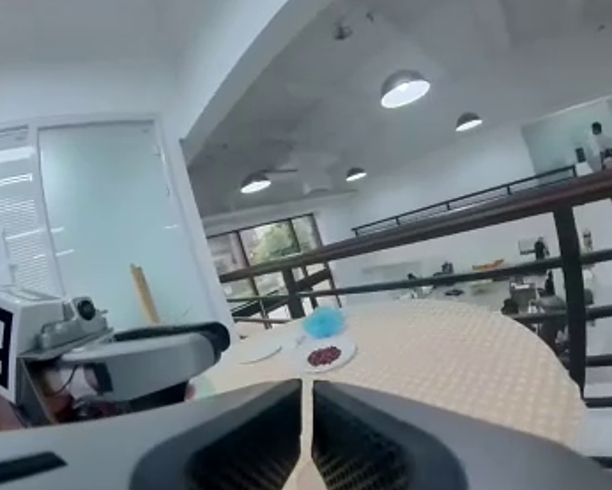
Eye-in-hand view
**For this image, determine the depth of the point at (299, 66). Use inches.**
138.1

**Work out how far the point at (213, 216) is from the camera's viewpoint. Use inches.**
200.7

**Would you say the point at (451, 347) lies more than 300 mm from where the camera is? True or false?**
True.

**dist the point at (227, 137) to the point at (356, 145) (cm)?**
324.5

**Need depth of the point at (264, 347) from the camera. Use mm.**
809

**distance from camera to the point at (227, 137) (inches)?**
187.7

